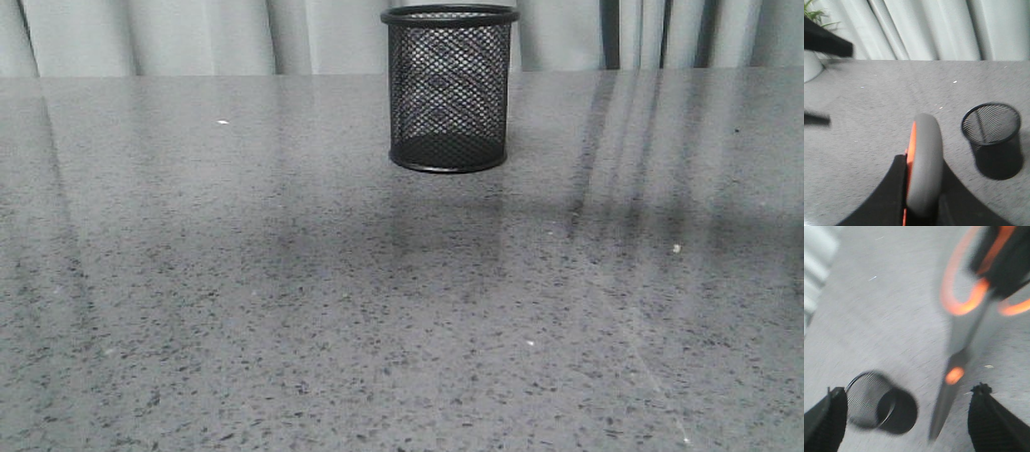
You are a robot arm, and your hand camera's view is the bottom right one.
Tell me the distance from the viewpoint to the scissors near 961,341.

199 millimetres

